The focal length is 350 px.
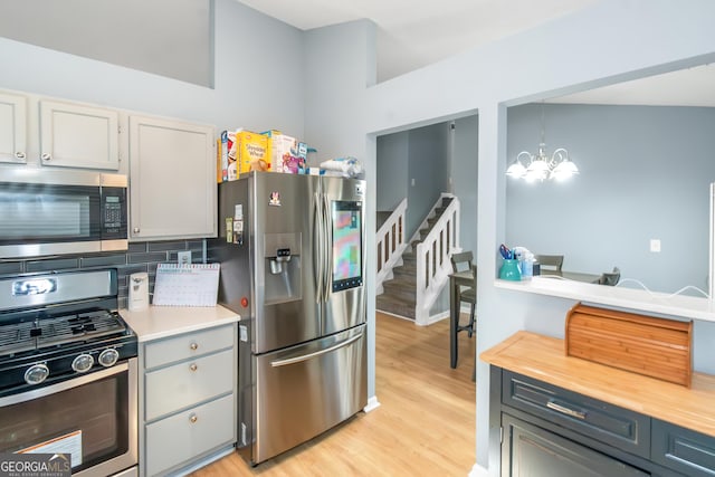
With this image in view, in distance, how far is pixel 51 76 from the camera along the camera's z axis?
2.02 meters

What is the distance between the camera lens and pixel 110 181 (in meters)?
1.87

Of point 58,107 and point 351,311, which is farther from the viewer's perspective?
point 351,311

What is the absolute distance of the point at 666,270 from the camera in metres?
3.65

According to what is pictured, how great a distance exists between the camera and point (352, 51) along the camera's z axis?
9.18ft

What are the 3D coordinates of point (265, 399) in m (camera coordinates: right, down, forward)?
(-0.55, 0.97, 2.10)

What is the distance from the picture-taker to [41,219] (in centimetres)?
171

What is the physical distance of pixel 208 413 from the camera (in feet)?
6.84

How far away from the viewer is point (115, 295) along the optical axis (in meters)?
2.23

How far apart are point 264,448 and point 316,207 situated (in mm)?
1512

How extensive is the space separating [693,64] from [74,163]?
292cm

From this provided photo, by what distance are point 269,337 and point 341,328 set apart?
1.81ft

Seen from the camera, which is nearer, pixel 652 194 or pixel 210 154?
pixel 210 154

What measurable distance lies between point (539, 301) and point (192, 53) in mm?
3123

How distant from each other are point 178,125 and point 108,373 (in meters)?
1.46

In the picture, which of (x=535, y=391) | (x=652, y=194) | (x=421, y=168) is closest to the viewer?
(x=535, y=391)

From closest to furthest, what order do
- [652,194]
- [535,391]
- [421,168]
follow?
1. [535,391]
2. [652,194]
3. [421,168]

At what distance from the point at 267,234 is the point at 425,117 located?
127 centimetres

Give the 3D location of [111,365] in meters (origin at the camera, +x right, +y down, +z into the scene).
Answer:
(-1.22, 0.63, 1.72)

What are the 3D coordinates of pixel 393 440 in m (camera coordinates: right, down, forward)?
(0.25, 1.39, 2.39)

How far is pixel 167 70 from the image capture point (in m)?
2.83

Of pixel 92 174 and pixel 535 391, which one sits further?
pixel 92 174

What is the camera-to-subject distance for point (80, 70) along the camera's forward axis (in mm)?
2104
